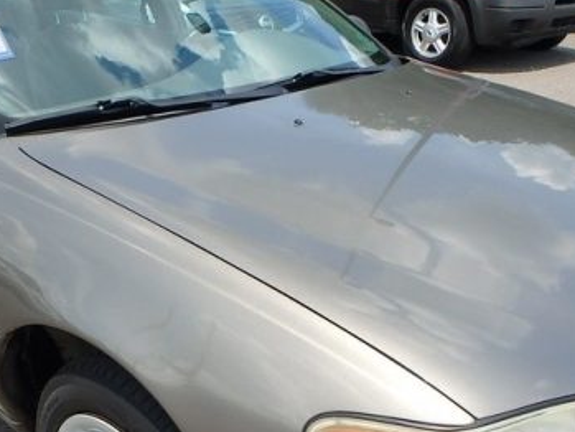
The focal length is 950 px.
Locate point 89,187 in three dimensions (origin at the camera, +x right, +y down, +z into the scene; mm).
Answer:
(-468, -67, 2234)

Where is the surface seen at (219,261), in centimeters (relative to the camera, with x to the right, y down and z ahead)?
(-14, 9, 196)

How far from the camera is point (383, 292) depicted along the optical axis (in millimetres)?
1890

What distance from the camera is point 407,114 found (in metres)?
2.85

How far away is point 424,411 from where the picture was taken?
1.68 m

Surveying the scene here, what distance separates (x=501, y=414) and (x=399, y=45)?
8365 millimetres

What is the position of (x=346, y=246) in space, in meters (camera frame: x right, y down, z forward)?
(0.13, 0.07, 2.04)

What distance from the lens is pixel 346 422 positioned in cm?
171

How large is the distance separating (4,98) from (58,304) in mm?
722

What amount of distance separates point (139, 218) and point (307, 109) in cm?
84

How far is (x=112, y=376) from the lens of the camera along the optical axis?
6.81 ft

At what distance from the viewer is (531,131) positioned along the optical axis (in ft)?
9.31

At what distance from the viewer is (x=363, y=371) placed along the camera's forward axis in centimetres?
173

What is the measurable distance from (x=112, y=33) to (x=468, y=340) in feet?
5.13

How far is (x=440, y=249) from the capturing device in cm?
207

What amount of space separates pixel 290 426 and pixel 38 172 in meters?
0.97

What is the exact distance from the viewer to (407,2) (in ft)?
29.9

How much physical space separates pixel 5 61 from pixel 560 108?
5.83 ft
